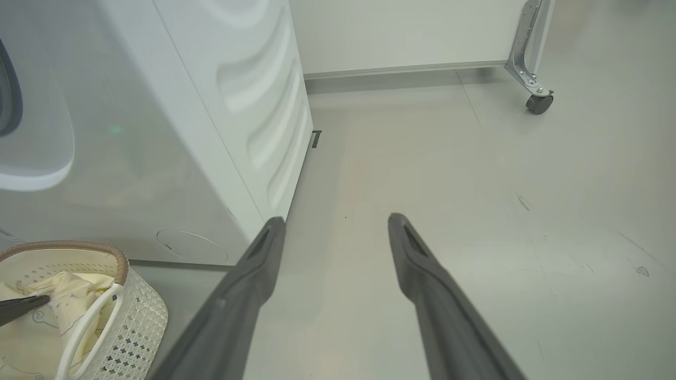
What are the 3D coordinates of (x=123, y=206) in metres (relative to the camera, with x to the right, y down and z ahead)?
(-0.286, 0.021, 0.347)

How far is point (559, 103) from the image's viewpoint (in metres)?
0.711

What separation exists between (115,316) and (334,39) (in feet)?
2.585

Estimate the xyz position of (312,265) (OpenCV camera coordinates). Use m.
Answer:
(-0.042, 0.134, 0.466)

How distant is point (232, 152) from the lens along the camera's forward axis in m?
0.333

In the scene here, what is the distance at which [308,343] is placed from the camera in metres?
0.379

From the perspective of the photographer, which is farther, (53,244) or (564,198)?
(564,198)

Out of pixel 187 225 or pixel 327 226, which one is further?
pixel 327 226

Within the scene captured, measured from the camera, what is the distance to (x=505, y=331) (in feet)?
1.165

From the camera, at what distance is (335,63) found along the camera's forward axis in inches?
31.88

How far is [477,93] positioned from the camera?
0.805 meters

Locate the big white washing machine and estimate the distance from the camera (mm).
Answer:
[211, 106], 289 mm

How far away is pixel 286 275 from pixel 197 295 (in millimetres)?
157

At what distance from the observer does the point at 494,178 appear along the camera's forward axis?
1.816 feet

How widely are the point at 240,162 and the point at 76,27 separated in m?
0.199

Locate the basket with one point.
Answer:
[80,245]

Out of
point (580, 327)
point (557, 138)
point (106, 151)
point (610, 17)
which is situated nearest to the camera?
point (106, 151)

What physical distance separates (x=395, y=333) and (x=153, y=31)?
441 mm

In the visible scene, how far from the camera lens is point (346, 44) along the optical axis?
0.764m
